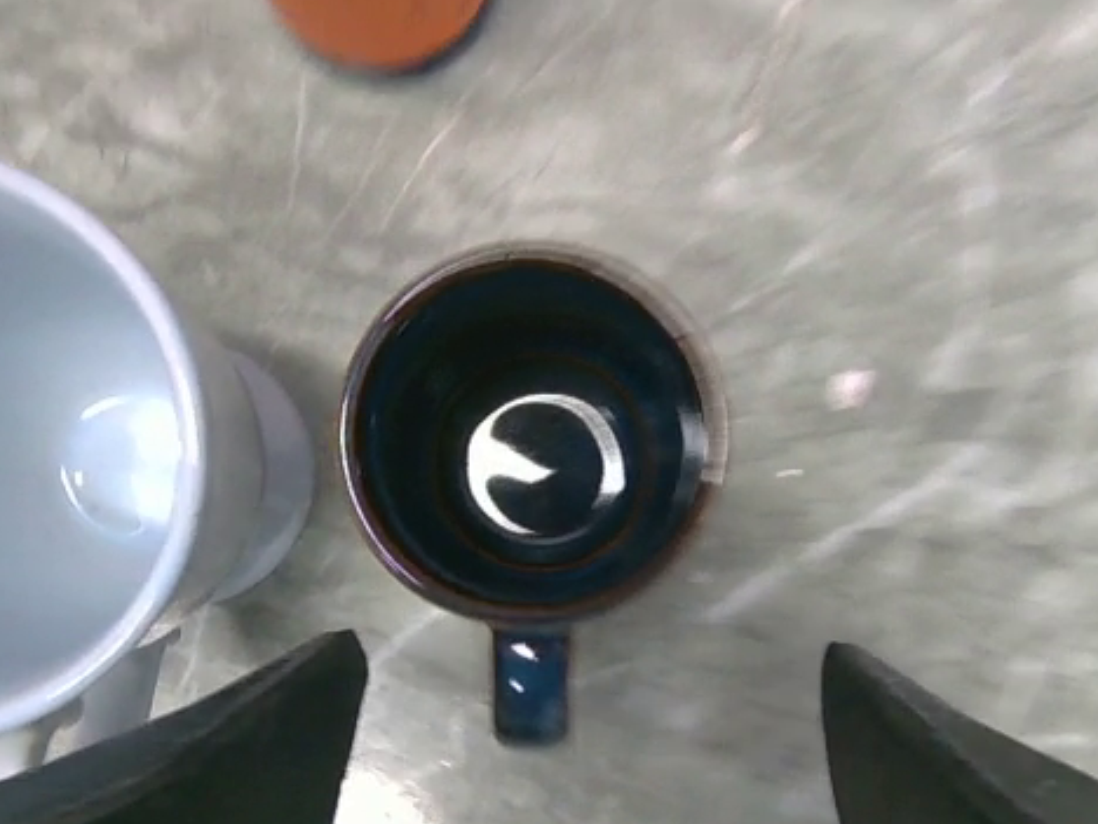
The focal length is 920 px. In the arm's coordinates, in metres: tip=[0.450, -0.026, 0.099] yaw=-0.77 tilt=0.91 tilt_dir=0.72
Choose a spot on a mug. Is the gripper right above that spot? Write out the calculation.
Mug: pixel (531, 437)
Where the gripper would land: (585, 653)
Gap right in the picture ≈ -0.011 m
Gap up in the picture ≈ 0.047 m
Picture right, in the arm's axes = (cos(yaw), sin(yaw)) = (cos(-0.77), sin(-0.77)) = (0.718, -0.696)
Picture up, in the arm's axes = (-sin(yaw), cos(yaw)) = (0.696, 0.718)
Move = gap right × picture right + gap up × picture up = -0.011 × (0.718, -0.696) + 0.047 × (0.696, 0.718) = (0.025, 0.041) m
New position = tip + move = (0.450, -0.026) + (0.025, 0.041) = (0.475, 0.015) m
Length of the move = √(0.025² + 0.041²) = 0.048 m
Lined up (within 0.02 m)? 0.048 ≥ 0.02, so no
